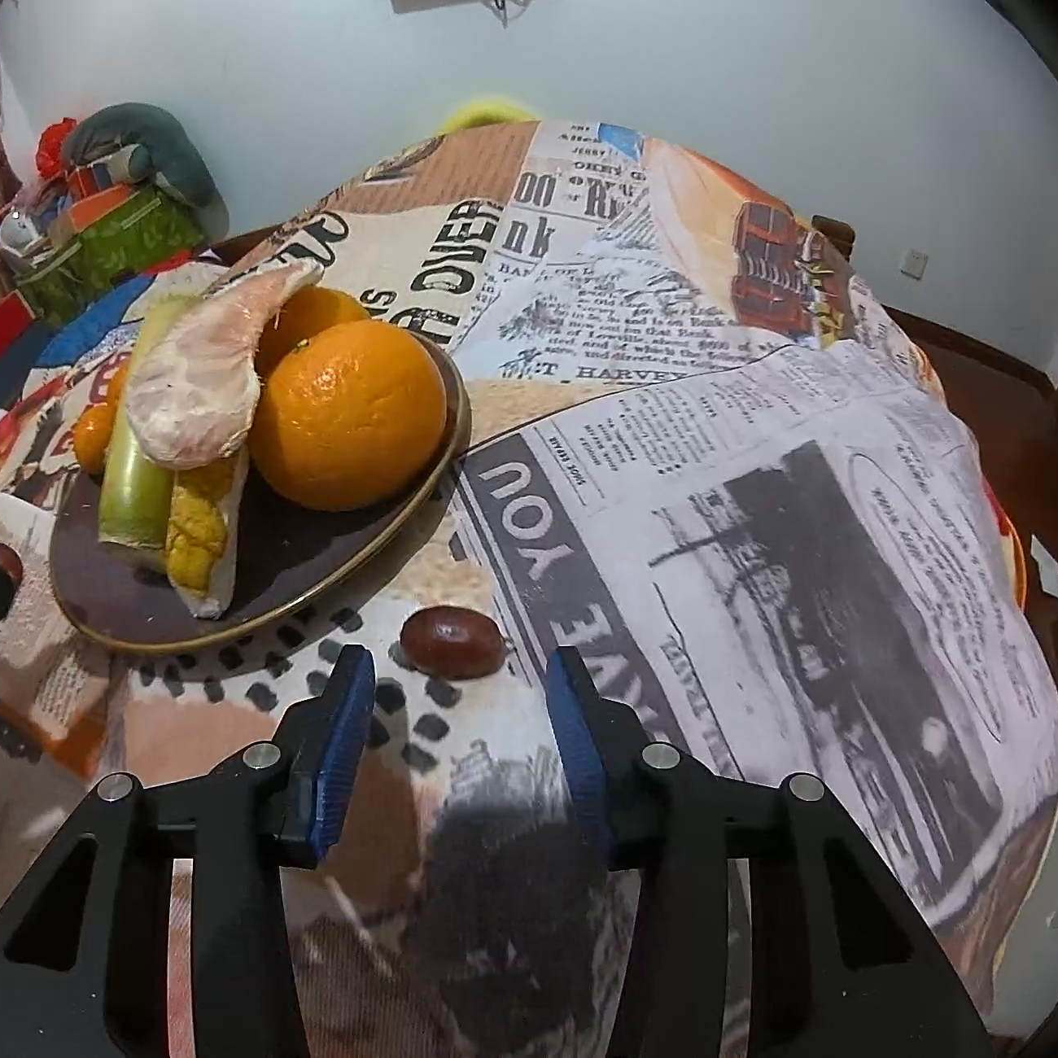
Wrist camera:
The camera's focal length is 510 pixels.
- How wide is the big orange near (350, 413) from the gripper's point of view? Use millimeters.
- Approximately 63 mm.
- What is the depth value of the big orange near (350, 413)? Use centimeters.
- That's 13.7 cm.
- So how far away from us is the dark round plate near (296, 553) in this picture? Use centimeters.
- I'd say 16.5 cm.
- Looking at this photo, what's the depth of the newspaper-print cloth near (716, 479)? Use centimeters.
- Around 15.9 cm.
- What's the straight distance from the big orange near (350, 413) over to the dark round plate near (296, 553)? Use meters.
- Just about 0.055 m.
